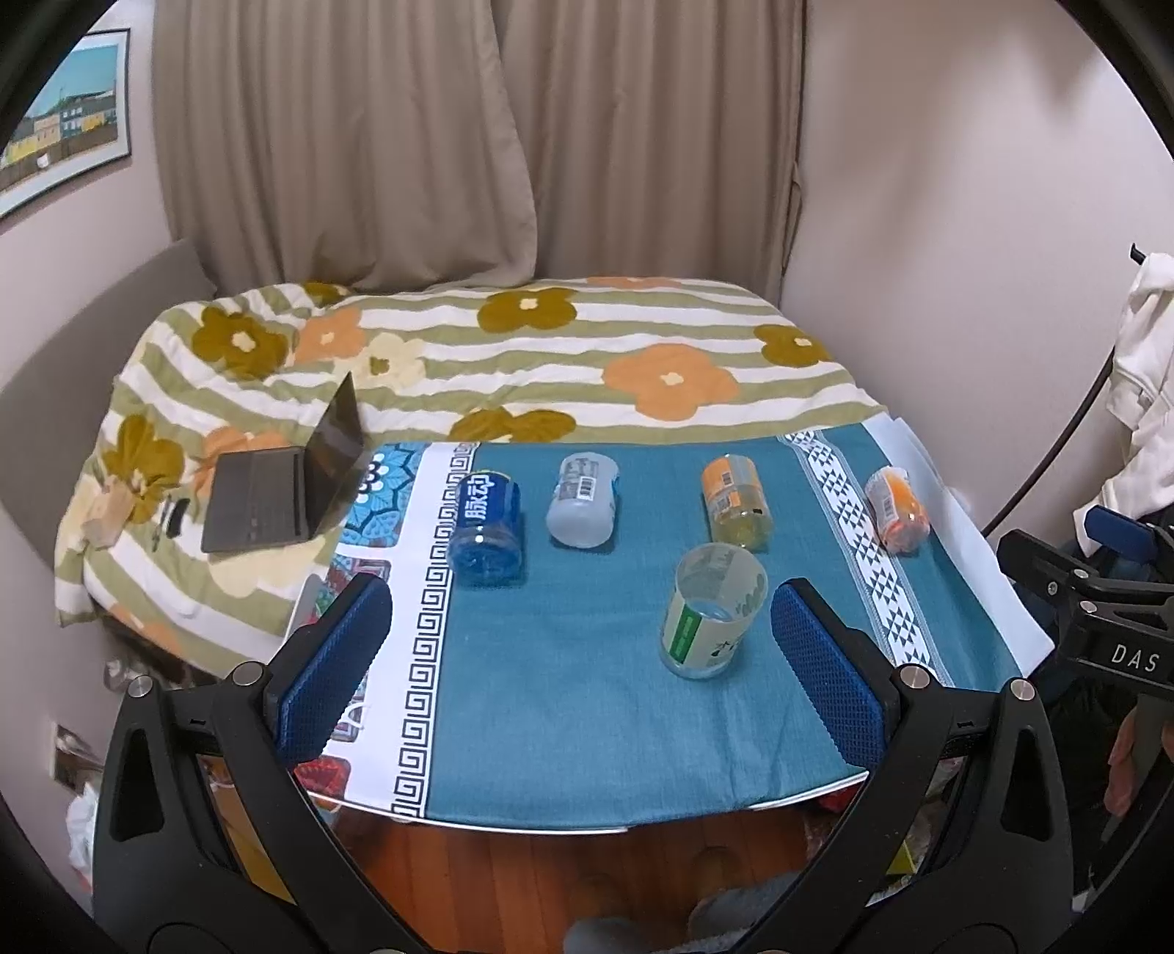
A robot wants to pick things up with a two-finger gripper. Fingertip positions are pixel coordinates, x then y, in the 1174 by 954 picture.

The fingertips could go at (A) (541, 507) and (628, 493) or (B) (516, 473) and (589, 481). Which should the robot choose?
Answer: A

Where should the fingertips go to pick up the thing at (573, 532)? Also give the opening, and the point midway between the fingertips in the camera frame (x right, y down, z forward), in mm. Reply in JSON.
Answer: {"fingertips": [[547, 497], [624, 506]], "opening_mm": 74, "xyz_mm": [3, 49, 424]}

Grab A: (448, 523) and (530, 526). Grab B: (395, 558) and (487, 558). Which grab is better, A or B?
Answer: A

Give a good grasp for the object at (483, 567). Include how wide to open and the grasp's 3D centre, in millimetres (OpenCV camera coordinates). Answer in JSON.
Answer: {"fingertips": [[446, 529], [531, 525]], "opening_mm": 77, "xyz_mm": [-84, 70, 395]}

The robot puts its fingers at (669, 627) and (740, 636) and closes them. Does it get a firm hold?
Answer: No

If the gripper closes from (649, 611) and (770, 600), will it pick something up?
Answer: Yes

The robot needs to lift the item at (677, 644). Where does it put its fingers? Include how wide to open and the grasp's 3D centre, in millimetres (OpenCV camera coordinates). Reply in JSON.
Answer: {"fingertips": [[657, 579], [765, 627]], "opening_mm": 85, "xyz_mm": [89, 107, 291]}

